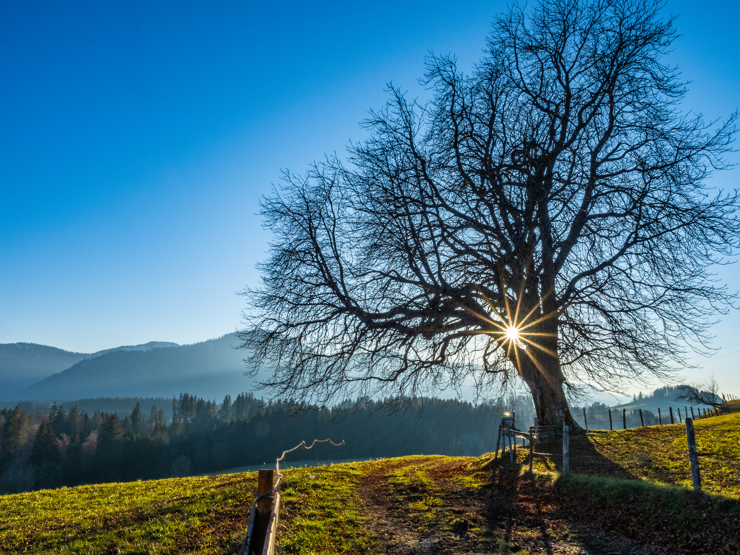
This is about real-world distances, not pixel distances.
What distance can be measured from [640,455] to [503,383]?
4582 mm

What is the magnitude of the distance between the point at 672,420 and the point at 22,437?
346ft

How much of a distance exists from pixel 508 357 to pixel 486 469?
4037 mm

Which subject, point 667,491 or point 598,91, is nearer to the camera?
point 667,491

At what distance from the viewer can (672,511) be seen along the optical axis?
20.6ft

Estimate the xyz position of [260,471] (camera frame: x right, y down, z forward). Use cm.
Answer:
(-92, 163, 320)

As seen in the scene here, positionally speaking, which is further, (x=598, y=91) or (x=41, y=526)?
(x=598, y=91)

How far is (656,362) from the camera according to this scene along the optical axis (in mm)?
11765

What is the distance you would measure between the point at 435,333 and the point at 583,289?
5.05 m

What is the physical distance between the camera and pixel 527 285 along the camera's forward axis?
12.1m

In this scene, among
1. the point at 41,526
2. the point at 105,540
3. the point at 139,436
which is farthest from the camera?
the point at 139,436

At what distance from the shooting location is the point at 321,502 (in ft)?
30.6

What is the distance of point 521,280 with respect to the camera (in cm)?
1218

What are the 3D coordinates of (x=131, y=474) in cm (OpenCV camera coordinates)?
(-4570, 3766, 7303)

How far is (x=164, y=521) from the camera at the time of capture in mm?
7608

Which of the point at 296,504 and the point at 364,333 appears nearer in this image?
the point at 296,504

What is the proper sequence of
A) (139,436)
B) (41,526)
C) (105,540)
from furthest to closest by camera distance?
(139,436) → (41,526) → (105,540)

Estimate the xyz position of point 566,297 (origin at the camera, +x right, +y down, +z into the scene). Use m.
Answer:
(6.43, 0.65, 12.41)

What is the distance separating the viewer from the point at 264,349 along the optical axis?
1239 centimetres

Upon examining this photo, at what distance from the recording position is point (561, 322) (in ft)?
40.4

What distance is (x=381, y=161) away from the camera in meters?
12.2

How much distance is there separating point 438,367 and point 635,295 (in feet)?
22.7

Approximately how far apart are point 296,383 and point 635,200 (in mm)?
11603
